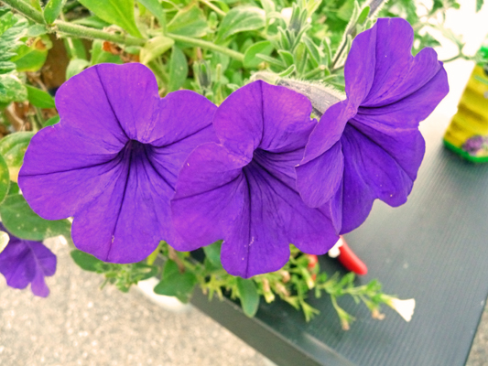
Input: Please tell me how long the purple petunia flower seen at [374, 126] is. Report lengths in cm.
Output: 6.5 cm
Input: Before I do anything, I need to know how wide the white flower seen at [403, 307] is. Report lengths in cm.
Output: 0.9 cm
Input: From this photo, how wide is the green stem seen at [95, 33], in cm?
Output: 0.3 cm
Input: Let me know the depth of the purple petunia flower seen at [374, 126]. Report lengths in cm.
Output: 18.3 cm
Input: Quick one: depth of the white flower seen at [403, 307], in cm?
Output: 27.5 cm
